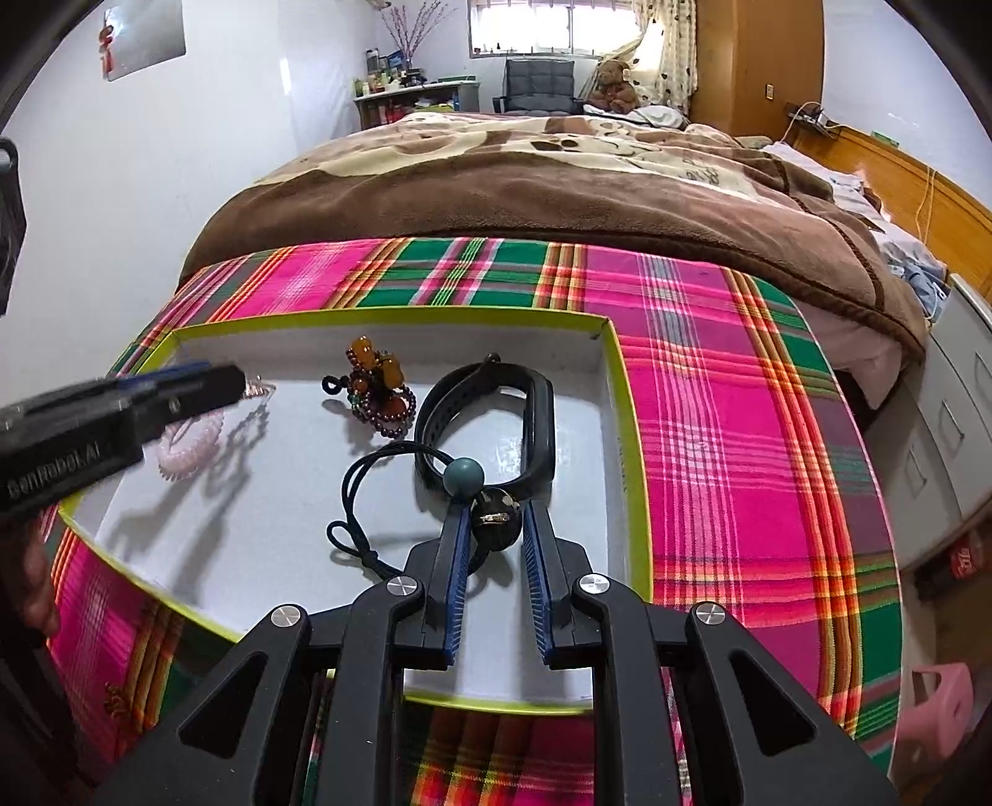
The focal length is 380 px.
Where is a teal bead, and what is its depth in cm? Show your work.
Location: (463, 477)
Edge pixels: (448, 493), (478, 464)
Size in pixels = √((478 - 448)² + (493 - 464)²) = 42 px
Real size ≈ 1.3 cm
Depth = focal length × real size / size in pixels = 380 × 1.3 / 42 = 11.8 cm
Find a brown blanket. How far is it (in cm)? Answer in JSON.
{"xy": [690, 194], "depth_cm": 56.3}
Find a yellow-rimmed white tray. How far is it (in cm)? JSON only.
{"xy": [225, 544], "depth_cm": 12.9}
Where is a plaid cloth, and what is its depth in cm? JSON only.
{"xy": [762, 493], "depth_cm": 13.4}
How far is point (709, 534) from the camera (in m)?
0.127
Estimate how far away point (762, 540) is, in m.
0.121
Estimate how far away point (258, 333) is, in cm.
18.7
